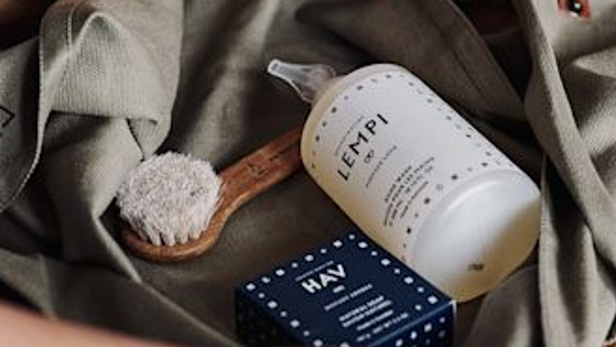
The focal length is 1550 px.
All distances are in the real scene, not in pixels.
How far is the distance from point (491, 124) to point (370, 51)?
95mm

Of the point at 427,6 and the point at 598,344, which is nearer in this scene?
the point at 598,344

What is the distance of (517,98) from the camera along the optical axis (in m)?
0.91

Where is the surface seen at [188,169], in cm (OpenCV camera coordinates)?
(-7, 0, 88)

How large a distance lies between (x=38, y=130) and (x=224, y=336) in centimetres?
17

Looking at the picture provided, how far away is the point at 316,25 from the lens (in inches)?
39.8

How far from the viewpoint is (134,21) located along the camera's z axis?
0.93 meters

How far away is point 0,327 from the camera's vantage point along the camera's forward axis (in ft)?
2.04

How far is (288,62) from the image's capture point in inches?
38.4

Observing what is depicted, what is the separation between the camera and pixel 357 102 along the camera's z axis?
34.9 inches

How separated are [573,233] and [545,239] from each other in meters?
0.02

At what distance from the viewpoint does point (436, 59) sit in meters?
0.94

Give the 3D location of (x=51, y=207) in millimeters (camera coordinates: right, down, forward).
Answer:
(-146, 19, 881)

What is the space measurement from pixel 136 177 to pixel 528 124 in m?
0.23

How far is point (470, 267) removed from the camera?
831 millimetres

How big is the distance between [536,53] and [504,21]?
0.18 metres

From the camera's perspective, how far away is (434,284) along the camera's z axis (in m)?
0.83

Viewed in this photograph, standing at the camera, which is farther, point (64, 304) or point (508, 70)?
point (508, 70)

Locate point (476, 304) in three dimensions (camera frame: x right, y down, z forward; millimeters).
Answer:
(90, 70, 832)

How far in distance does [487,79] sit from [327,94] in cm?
10
